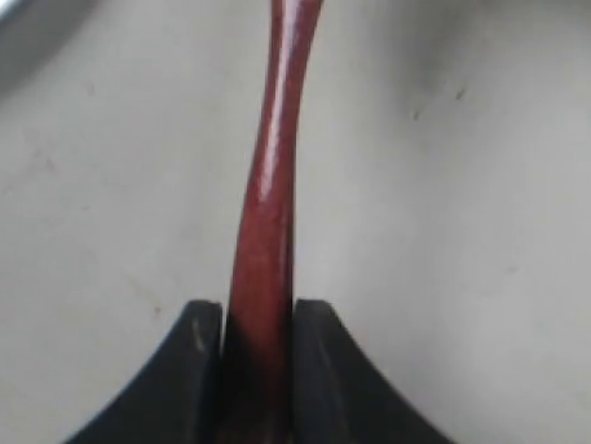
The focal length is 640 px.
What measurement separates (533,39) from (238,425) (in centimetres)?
14.4

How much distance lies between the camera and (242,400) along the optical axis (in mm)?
105

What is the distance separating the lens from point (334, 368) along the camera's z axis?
0.092 m

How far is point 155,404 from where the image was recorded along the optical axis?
8.2 cm

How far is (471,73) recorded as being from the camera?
186 mm

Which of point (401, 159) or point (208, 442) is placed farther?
point (401, 159)

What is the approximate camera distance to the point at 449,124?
18.6 centimetres

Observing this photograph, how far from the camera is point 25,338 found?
0.170 m

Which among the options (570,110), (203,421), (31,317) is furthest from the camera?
(570,110)

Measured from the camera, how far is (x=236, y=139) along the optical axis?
17.7 centimetres

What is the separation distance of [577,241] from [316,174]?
79mm

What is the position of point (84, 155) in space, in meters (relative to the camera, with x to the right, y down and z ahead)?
(-0.058, -0.018, 0.171)

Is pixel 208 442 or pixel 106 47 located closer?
pixel 208 442

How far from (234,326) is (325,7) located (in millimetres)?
109

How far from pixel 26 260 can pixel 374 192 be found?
0.097 m

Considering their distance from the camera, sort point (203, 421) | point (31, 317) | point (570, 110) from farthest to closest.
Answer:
point (570, 110), point (31, 317), point (203, 421)

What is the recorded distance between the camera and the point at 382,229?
18.3cm

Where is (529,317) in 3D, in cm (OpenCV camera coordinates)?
(6.7, 2.7, 19.0)

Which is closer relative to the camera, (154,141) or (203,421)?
(203,421)

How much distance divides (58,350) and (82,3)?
0.310 ft

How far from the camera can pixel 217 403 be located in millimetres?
107

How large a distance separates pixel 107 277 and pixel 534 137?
12.8 centimetres

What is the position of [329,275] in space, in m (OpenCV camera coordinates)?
(0.009, 0.015, 0.181)
